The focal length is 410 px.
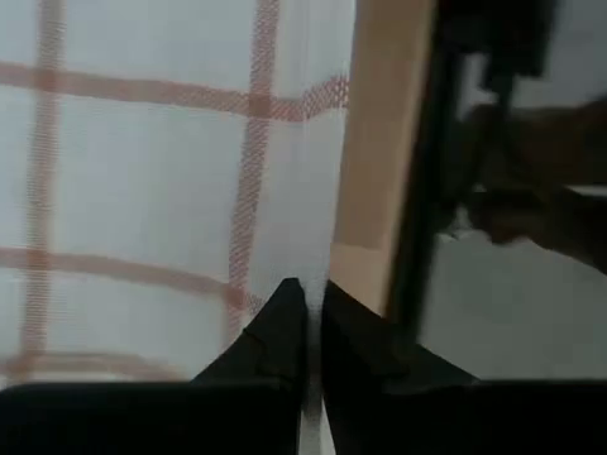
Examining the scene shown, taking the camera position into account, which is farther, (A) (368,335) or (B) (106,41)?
(B) (106,41)

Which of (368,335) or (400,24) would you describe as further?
(400,24)

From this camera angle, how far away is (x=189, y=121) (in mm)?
143

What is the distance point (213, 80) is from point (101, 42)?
37 mm

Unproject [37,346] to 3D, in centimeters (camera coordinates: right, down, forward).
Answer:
(-9.5, 4.3, 13.8)

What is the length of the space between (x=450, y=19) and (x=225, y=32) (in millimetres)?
92

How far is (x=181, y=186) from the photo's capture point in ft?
0.477

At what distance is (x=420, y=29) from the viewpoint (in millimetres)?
165

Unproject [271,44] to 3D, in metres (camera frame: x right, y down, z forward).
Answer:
(-0.012, -0.065, 0.145)

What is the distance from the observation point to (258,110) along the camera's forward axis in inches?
5.86

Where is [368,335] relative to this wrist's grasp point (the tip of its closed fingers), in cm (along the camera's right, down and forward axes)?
(1.0, -0.1, -3.6)

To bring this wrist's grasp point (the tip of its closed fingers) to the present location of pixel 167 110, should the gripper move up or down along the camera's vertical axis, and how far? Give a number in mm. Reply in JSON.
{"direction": "up", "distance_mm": 61}

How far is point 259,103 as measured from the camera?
0.148 meters

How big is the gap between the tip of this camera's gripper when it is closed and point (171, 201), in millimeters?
68

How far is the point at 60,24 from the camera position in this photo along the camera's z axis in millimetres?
123

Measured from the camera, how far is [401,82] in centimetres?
16.5

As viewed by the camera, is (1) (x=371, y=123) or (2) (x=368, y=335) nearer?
(2) (x=368, y=335)

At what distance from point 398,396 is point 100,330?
12.6cm

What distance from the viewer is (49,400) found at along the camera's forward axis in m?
0.032

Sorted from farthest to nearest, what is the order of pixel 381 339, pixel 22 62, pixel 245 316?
1. pixel 245 316
2. pixel 22 62
3. pixel 381 339

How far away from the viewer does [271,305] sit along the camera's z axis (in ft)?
0.287

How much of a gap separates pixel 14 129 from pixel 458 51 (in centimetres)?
16.9

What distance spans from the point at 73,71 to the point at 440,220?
0.493 feet

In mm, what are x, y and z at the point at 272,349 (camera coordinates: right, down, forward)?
(-5, 20, 67)

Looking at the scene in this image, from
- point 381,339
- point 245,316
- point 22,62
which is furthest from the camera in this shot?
point 245,316

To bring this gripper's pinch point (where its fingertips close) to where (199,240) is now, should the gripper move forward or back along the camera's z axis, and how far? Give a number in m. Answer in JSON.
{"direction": "forward", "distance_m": 0.040}
